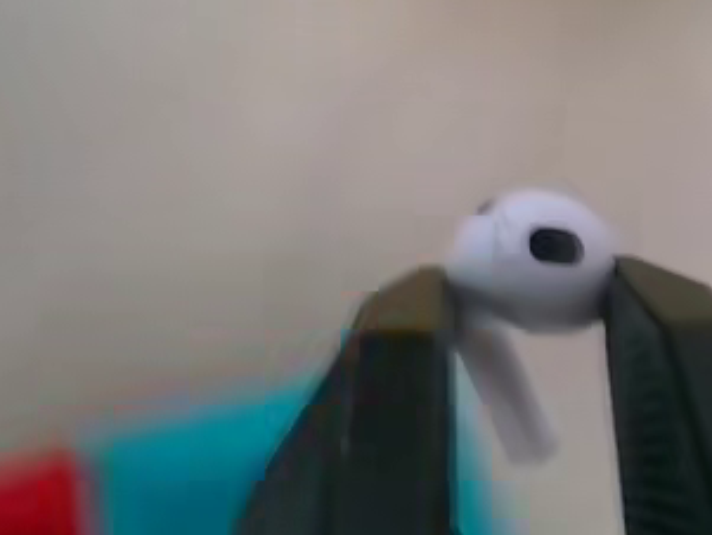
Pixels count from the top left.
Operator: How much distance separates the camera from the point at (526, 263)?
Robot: 9.5 cm, roughly.
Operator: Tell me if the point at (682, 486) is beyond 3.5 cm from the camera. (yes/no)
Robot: Yes
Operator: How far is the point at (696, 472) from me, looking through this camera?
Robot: I'd say 6.3 cm.
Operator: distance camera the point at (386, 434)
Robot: I'd estimate 6.8 cm.
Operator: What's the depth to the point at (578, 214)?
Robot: I'd estimate 9.8 cm.
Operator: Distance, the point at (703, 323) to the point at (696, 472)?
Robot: That's roughly 1.6 cm.
